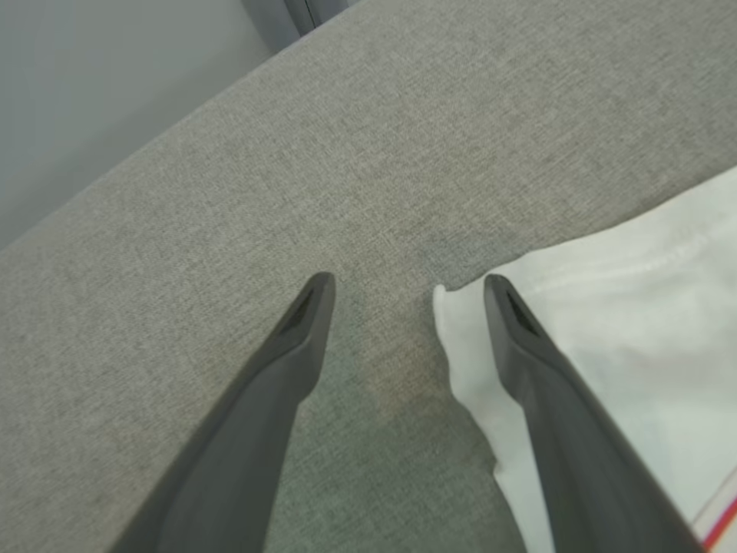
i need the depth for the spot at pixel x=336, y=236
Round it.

The depth is 13 cm.

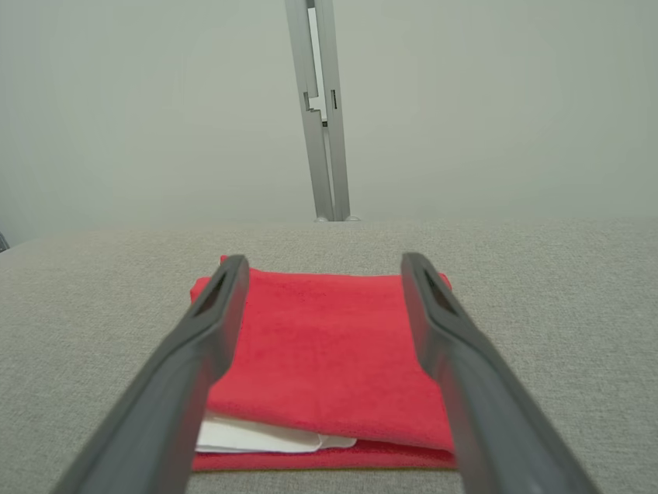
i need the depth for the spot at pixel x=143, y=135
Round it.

The depth is 84 cm.

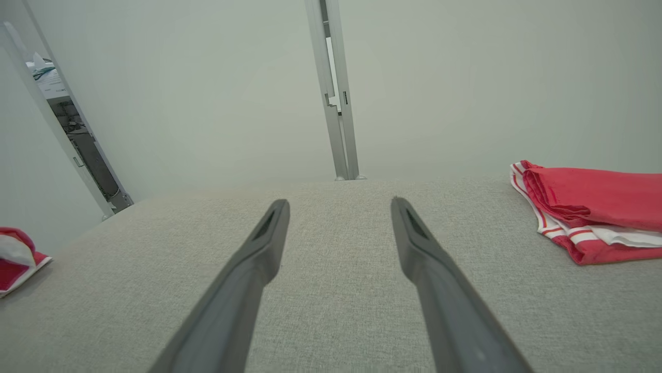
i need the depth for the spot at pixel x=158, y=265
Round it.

The depth is 35 cm.

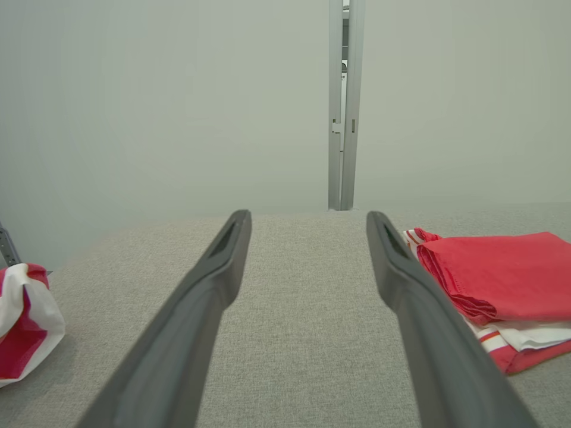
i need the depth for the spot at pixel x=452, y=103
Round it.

The depth is 75 cm.

